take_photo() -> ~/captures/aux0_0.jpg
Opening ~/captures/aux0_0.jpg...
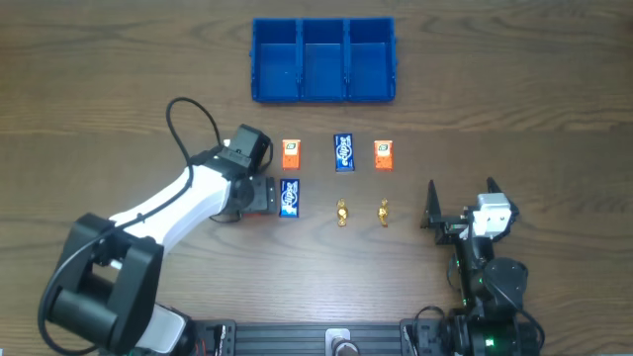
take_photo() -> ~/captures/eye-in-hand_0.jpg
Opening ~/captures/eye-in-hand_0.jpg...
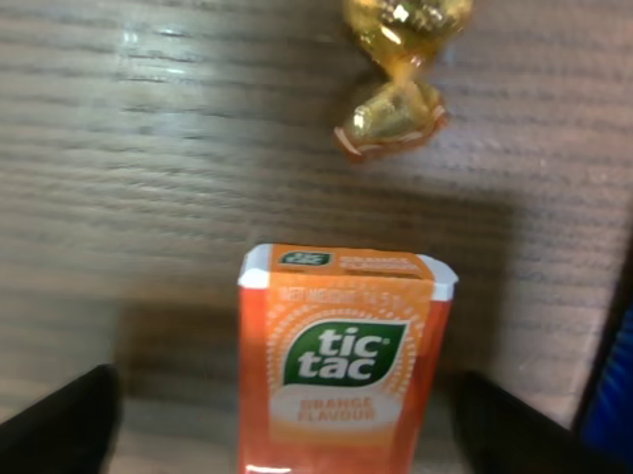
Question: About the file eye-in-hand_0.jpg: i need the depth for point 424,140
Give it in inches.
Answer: 3.3 in.

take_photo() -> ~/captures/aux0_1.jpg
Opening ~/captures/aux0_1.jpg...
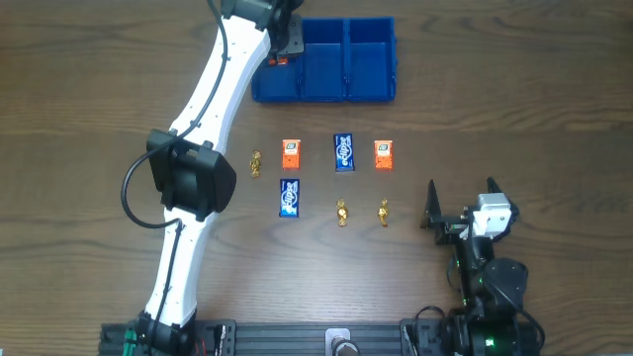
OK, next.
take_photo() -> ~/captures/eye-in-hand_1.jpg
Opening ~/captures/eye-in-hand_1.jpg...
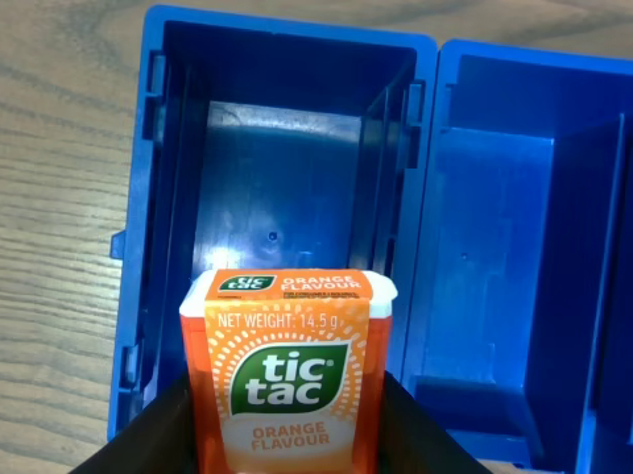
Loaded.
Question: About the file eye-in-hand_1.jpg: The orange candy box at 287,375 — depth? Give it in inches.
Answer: 2.8 in.

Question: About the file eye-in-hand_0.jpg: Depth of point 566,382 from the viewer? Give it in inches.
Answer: 4.0 in.

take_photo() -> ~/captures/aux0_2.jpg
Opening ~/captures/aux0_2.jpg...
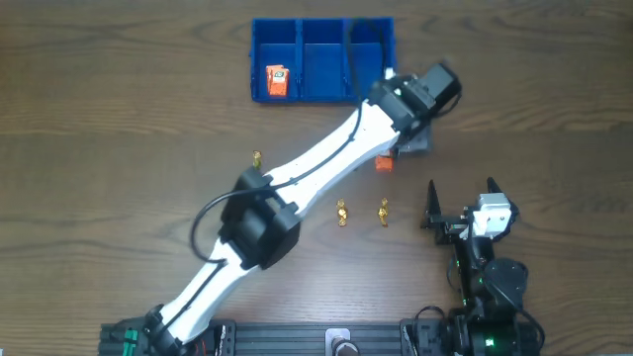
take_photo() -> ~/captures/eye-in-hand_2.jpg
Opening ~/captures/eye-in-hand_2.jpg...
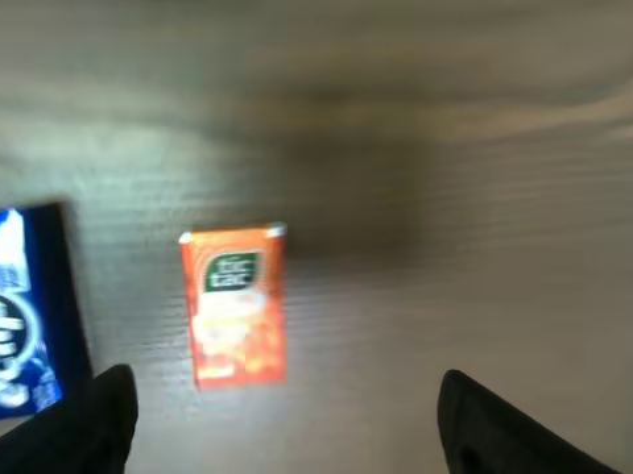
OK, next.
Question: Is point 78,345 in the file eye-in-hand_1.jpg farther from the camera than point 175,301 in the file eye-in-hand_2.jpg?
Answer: Yes.

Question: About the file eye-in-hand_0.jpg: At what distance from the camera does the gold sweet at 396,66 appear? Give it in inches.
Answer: 3.0 in.

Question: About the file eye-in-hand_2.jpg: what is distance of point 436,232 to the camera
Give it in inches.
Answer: 7.4 in.

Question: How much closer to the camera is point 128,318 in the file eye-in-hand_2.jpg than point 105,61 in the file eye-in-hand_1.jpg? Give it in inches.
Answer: 2.0 in.

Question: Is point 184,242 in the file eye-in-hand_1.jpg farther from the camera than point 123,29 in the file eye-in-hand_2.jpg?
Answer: Yes.

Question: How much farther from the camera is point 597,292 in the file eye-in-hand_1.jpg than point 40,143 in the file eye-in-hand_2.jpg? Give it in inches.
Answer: 1.7 in.

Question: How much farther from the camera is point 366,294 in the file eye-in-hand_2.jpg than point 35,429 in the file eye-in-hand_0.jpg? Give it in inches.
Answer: 4.7 in.

